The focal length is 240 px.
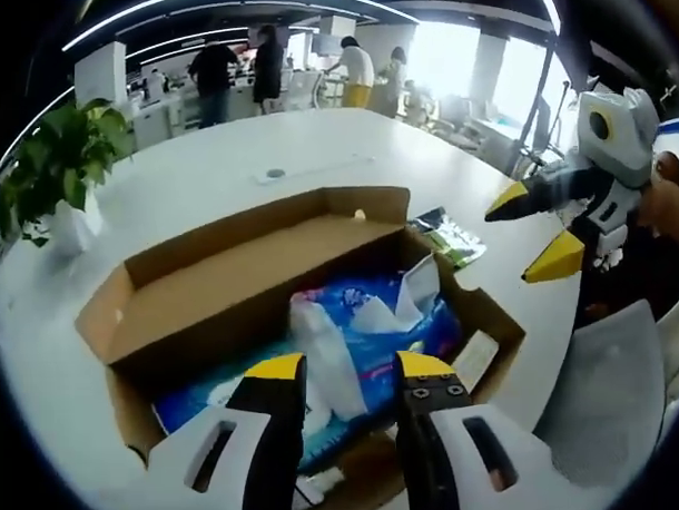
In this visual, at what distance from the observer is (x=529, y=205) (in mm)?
147

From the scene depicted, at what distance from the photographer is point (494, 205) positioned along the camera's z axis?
0.162 metres

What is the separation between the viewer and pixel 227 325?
0.497 feet

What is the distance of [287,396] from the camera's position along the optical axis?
0.067m

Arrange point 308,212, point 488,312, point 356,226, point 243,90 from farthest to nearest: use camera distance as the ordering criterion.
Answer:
point 243,90 → point 308,212 → point 356,226 → point 488,312

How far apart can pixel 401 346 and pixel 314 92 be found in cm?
283.0

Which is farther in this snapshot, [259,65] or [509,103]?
[509,103]

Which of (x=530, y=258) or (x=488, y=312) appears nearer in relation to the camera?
(x=488, y=312)

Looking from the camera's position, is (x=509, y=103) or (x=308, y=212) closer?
(x=308, y=212)

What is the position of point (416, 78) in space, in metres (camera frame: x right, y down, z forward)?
(1.518, -3.561, 3.566)

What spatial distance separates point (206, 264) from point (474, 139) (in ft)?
10.239

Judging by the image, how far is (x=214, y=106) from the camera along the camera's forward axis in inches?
77.19

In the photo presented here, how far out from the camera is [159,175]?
1.489ft

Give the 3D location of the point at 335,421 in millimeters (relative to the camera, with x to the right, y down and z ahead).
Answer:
(-4, 124, 144)

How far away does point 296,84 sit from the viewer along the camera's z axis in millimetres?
2004

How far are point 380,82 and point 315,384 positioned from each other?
4.350m

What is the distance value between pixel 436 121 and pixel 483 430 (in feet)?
9.875

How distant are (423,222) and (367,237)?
0.202 meters

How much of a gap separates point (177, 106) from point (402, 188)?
3190 millimetres

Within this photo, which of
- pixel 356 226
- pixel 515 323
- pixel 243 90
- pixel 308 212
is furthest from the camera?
pixel 243 90

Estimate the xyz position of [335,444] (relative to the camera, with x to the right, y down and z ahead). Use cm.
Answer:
(-0.5, 14.2, 13.4)

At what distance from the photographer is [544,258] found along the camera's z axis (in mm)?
111

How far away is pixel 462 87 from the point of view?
127.43 inches
